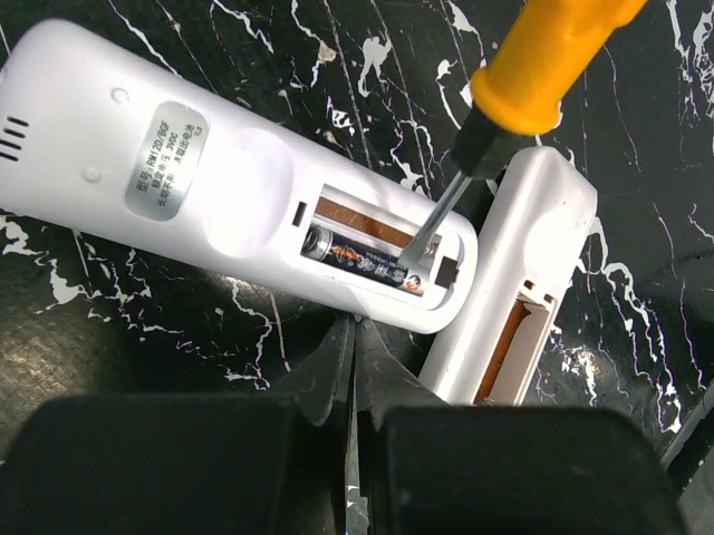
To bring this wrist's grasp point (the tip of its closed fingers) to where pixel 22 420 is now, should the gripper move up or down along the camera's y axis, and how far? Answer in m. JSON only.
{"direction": "down", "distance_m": 0.019}

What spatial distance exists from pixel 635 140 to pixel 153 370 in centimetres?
24.4

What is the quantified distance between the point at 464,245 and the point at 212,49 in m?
0.098

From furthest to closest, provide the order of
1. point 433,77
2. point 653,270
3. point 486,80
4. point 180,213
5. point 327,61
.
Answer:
1. point 653,270
2. point 433,77
3. point 327,61
4. point 180,213
5. point 486,80

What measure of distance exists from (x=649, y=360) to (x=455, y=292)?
0.179 metres

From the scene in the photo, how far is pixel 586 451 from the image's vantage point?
0.102 ft

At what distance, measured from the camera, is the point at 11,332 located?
108 mm

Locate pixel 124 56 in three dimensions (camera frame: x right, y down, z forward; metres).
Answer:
(-0.054, -0.049, 0.098)

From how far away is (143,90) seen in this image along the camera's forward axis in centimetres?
9.8

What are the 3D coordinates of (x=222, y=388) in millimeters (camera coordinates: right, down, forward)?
(-42, 36, 135)

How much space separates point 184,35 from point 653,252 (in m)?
0.252

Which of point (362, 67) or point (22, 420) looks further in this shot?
point (362, 67)

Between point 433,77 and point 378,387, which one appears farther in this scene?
point 433,77

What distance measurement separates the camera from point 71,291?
0.371 feet

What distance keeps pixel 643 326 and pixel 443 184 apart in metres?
0.165

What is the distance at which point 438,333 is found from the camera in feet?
0.526

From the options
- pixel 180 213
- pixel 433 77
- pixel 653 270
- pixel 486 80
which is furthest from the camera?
pixel 653 270

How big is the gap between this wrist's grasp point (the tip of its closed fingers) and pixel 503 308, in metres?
0.057

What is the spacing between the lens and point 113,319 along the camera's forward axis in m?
0.118

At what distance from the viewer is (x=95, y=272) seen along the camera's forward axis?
0.378 ft

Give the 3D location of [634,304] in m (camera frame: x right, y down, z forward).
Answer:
(0.152, 0.018, 0.238)

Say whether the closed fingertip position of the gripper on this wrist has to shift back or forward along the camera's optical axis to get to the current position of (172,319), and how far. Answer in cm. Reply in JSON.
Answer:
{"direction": "back", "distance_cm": 2.4}

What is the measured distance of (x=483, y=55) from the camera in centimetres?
16.9

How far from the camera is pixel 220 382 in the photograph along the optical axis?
134 mm

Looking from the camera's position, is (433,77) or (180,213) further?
(433,77)

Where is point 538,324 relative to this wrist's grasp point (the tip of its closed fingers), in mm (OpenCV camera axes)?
(74, 2, 26)

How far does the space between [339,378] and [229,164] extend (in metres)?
0.059
